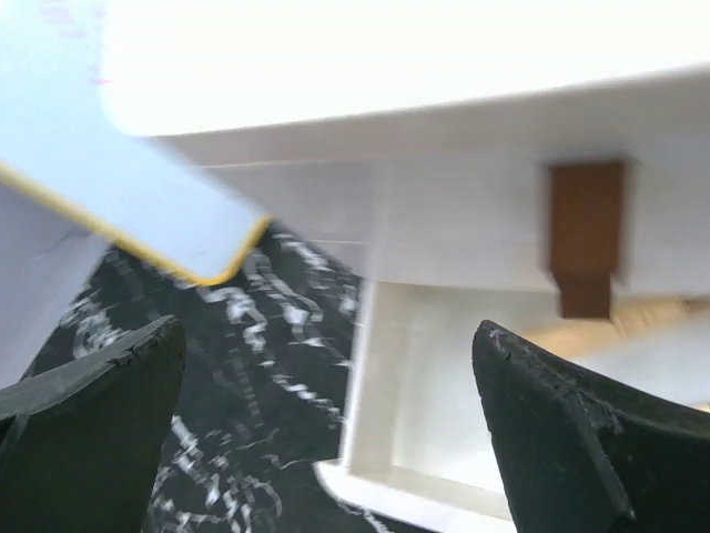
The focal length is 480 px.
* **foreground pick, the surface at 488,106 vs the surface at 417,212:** surface at 488,106
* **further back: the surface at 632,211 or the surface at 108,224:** surface at 108,224
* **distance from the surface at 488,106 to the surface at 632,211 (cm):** 7
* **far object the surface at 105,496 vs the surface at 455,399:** surface at 455,399
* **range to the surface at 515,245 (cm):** 20
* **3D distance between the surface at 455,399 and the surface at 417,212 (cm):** 19
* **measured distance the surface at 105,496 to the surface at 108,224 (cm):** 32
